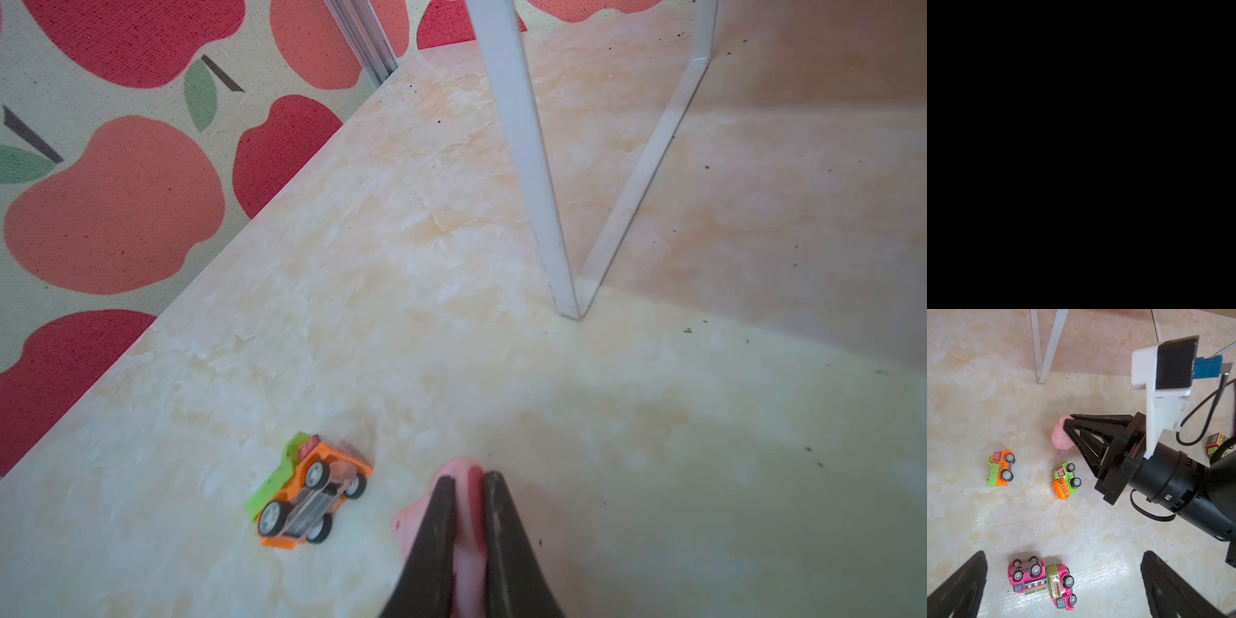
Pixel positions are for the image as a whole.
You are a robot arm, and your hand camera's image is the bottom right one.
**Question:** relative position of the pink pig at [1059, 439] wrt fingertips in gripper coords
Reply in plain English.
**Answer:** Looks like 0.01 metres left, 0.00 metres up and 0.17 metres forward.

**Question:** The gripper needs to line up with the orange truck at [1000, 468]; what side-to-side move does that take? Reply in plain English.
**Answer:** 0.08 metres left or so.

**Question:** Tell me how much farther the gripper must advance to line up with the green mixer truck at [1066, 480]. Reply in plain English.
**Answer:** Still 0.15 metres.

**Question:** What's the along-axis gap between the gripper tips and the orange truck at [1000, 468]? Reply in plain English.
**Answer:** It's 0.14 metres.

